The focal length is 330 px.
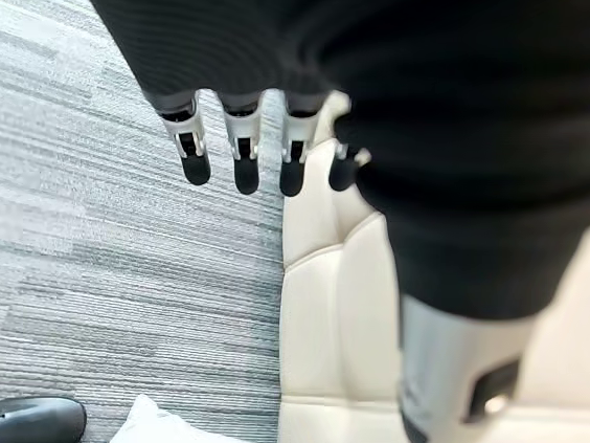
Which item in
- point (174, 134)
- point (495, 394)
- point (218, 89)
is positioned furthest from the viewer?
point (174, 134)

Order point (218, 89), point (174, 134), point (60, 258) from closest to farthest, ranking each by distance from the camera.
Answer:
point (218, 89) → point (174, 134) → point (60, 258)

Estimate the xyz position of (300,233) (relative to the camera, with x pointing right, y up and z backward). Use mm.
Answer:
(11, -22, -612)

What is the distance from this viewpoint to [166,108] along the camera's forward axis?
0.126 m

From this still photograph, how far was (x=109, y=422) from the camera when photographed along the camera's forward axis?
0.430 metres

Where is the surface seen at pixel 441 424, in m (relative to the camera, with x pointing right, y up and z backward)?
(0.035, -0.048, -0.075)

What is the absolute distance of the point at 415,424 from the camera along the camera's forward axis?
8.2cm

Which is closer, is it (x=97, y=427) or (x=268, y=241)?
(x=97, y=427)

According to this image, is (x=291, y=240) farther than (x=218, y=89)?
Yes

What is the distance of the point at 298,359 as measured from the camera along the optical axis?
0.501 metres

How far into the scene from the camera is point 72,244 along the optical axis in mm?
489

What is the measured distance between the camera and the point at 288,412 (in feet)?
1.586

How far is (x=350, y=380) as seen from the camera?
0.377m

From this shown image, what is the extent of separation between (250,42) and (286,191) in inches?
5.35

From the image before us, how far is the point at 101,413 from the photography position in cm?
43.0

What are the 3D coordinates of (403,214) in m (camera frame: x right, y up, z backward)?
(0.020, 0.001, -0.059)

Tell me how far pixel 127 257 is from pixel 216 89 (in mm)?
496

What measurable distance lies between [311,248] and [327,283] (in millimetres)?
98

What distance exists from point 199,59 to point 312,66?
0.034 meters

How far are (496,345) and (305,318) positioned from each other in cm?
47.5

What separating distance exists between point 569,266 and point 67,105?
0.691m

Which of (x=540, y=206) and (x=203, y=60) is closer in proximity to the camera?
(x=540, y=206)

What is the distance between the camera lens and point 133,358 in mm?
469
